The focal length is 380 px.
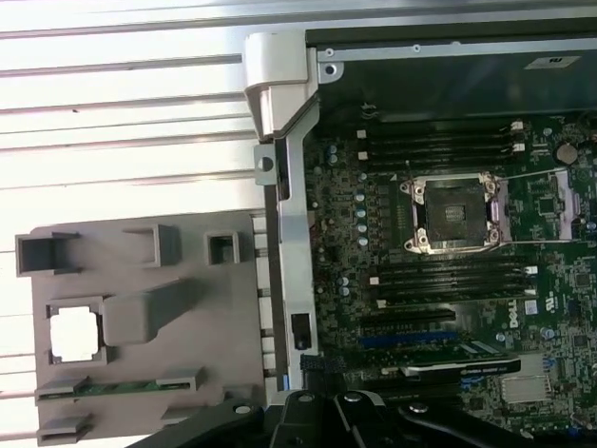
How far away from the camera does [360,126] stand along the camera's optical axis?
0.358 metres

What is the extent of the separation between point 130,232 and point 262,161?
178mm

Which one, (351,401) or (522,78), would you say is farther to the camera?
(522,78)

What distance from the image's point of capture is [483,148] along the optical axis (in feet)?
1.187

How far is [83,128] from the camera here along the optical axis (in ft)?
1.238

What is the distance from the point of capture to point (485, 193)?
36.1cm

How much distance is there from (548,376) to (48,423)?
472mm

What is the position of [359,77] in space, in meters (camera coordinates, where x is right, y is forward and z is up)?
(0.040, 0.243, 0.095)

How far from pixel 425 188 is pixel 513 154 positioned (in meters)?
0.089

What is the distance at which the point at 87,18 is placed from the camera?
1.256ft

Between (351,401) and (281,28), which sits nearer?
(351,401)

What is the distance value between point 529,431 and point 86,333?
431 millimetres

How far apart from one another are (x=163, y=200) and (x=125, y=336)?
17.7cm

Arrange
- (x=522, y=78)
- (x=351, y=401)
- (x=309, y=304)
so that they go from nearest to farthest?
1. (x=351, y=401)
2. (x=309, y=304)
3. (x=522, y=78)

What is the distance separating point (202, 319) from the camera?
14.34 inches

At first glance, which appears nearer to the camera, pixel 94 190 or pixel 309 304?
pixel 309 304

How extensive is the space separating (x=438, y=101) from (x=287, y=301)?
0.727 feet

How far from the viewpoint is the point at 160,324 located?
0.826 ft

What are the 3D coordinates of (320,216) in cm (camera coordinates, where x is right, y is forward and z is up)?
(2.1, 35.8, 0.7)

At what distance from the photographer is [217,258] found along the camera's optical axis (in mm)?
351

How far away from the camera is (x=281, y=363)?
355 mm

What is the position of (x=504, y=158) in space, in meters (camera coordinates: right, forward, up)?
(0.199, 0.361, 0.063)

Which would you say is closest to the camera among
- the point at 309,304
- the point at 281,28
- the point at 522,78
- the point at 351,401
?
the point at 351,401
